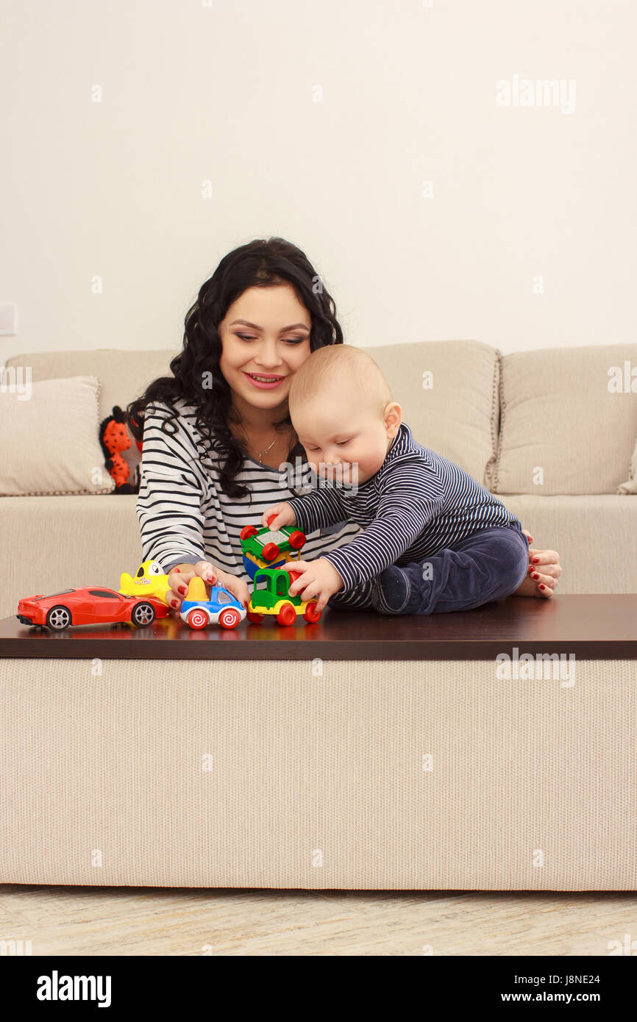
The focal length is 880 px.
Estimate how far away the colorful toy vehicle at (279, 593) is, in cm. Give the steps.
Opposite edges: (247, 612), (320, 612)
True size: about 9.0 cm
Size in the image = 320 - 247 = 73 px
Distance = focal length * true size / size in the image = 880 * 9.0 / 73 = 108.5 cm
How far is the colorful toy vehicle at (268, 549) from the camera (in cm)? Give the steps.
Opposite edges: (240, 538), (305, 538)
True size: about 8.9 cm
Size in the image = 305 - 240 = 65 px
Distance = focal length * true size / size in the image = 880 * 8.9 / 65 = 120.5 cm
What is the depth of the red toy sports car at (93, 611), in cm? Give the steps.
Opposite edges: (17, 615), (169, 608)
True size: about 18.1 cm
Size in the image = sqrt((169 - 17)^2 + (615 - 608)^2) = 152 px
Distance = focal length * true size / size in the image = 880 * 18.1 / 152 = 104.8 cm
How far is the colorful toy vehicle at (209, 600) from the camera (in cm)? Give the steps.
Opposite edges: (180, 610), (246, 610)
True size: about 7.8 cm
Size in the image = 246 - 180 = 66 px
Distance = focal length * true size / size in the image = 880 * 7.8 / 66 = 104.0 cm
